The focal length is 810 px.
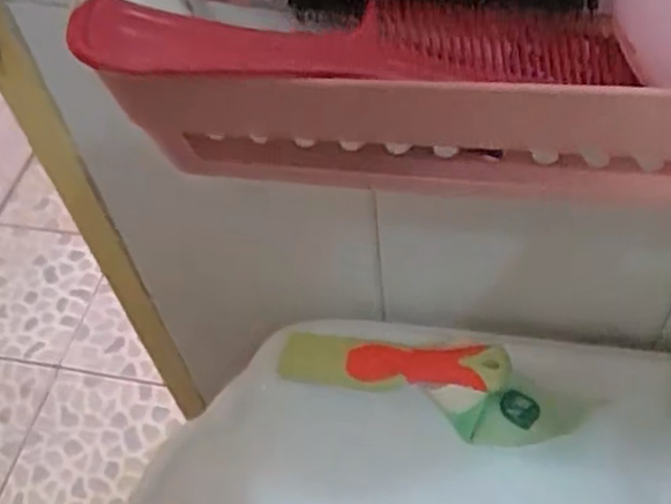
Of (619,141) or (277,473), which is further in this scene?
(277,473)

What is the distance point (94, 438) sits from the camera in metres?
1.433

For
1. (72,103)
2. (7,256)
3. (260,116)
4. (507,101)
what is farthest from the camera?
(7,256)

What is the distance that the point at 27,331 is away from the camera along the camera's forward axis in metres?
1.575

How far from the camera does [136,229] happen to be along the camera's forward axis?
23.60 inches

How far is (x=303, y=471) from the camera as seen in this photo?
53.1cm

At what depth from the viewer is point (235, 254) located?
0.582m

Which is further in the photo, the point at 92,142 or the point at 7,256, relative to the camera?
the point at 7,256

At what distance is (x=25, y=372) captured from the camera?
152.0cm

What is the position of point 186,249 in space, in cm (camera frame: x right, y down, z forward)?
(-10.8, -0.2, 59.6)

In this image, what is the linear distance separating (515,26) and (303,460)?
32.5 centimetres

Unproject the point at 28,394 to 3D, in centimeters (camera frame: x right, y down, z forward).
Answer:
(-55.2, 25.6, 149.9)

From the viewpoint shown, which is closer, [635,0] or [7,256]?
[635,0]

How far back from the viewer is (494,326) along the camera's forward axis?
0.593 m

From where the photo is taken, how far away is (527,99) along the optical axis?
261 mm

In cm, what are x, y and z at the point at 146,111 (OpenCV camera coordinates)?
(-7.3, -5.4, 31.5)

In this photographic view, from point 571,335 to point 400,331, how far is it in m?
0.124

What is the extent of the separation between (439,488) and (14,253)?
1369mm

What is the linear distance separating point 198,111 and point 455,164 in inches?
4.16

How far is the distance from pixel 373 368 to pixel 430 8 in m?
0.286

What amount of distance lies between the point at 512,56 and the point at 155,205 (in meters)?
0.317

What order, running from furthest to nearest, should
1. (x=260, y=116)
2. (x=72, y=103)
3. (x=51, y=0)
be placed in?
(x=72, y=103), (x=51, y=0), (x=260, y=116)

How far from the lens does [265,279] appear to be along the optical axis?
1.970 feet
